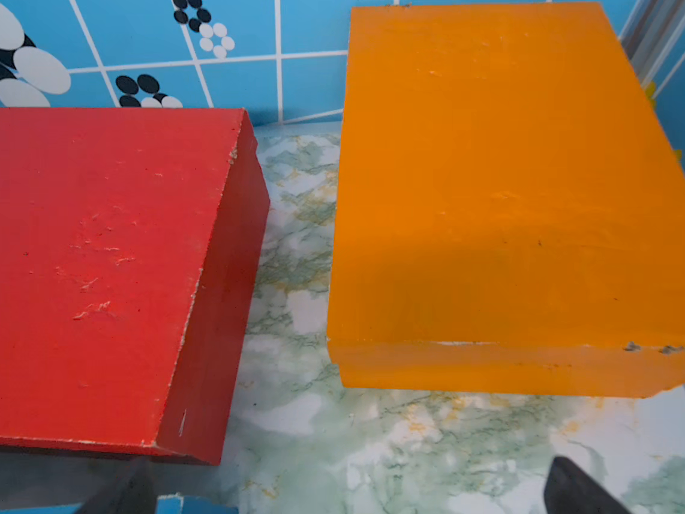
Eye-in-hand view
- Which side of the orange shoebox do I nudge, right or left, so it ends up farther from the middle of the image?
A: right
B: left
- B
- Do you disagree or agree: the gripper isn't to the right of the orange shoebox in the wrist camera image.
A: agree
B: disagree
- A
